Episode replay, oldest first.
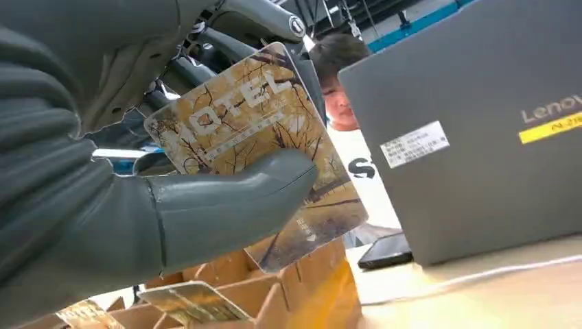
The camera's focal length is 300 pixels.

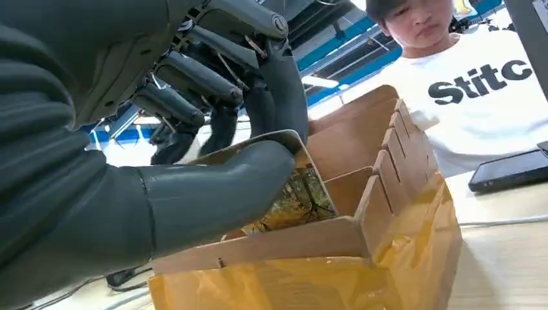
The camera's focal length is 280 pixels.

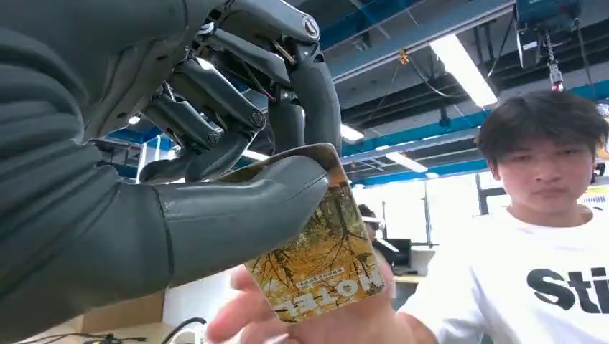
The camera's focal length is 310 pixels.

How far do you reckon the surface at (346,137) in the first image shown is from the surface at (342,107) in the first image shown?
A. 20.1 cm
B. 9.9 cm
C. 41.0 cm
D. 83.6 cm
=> B. 9.9 cm
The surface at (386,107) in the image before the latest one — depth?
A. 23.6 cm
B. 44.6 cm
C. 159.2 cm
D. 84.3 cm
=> A. 23.6 cm
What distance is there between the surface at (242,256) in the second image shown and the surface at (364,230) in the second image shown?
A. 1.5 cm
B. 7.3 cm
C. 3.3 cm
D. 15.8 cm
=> B. 7.3 cm
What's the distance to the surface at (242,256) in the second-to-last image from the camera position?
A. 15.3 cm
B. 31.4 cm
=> A. 15.3 cm
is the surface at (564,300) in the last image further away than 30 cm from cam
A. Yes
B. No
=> A. Yes
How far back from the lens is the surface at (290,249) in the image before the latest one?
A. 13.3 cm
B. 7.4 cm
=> A. 13.3 cm
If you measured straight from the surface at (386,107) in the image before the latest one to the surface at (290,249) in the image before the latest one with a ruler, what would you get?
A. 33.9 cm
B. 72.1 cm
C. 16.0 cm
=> C. 16.0 cm
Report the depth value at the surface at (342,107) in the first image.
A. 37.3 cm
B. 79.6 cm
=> B. 79.6 cm
